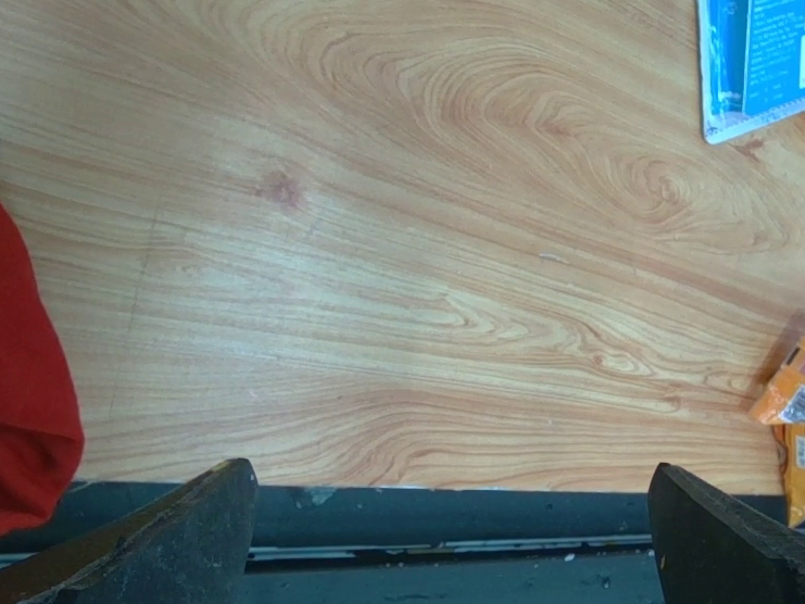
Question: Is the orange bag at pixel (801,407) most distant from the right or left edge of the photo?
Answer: left

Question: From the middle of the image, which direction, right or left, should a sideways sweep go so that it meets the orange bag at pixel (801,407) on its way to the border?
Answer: right

